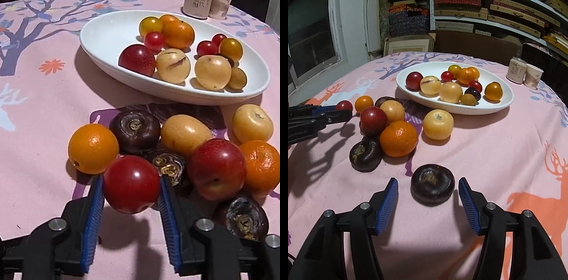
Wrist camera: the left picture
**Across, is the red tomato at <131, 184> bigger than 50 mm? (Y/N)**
N

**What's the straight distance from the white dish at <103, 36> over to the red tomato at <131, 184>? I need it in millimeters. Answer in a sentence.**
The estimated distance from the red tomato at <131, 184> to the white dish at <103, 36> is 251 mm.

